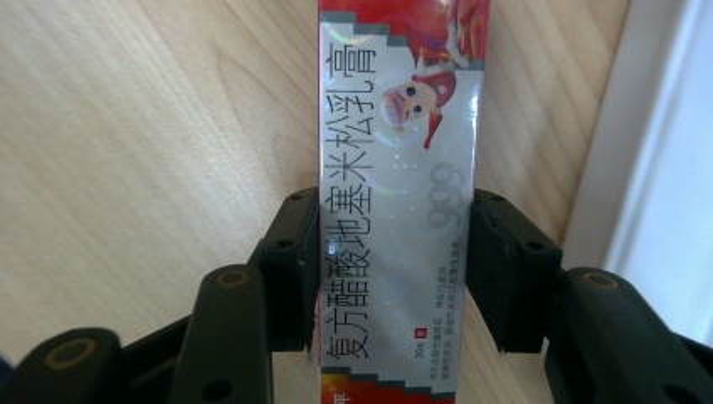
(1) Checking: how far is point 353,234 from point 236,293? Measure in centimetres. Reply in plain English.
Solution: The vector from point 353,234 to point 236,293 has a length of 3.5 centimetres.
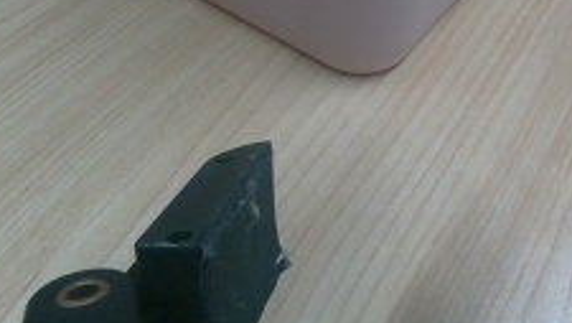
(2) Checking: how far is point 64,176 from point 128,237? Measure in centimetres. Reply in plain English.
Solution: The vector from point 64,176 to point 128,237 has a length of 3.1 centimetres.
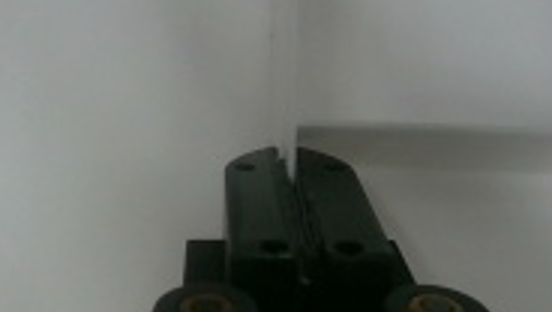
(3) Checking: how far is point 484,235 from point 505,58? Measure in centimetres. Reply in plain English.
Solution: The vector from point 484,235 to point 505,58 has a length of 5.1 centimetres.
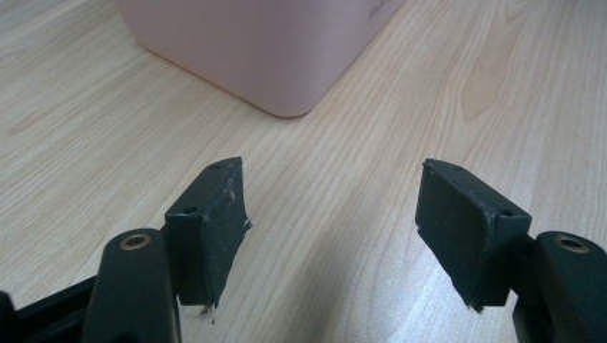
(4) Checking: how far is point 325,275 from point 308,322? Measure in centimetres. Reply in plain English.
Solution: The vector from point 325,275 to point 308,322 has a length of 2.2 centimetres.
